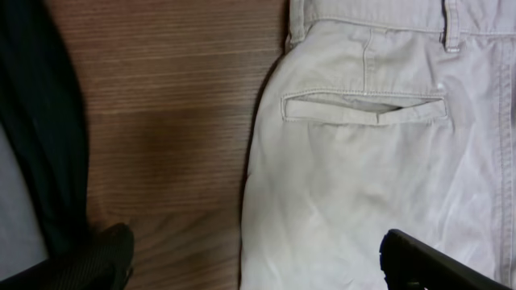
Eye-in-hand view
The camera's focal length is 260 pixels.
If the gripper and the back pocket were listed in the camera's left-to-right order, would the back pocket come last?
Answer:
yes
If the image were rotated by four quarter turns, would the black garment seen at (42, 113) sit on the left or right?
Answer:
left
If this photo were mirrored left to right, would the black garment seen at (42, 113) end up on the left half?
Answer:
no
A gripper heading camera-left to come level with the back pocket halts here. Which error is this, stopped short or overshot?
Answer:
overshot
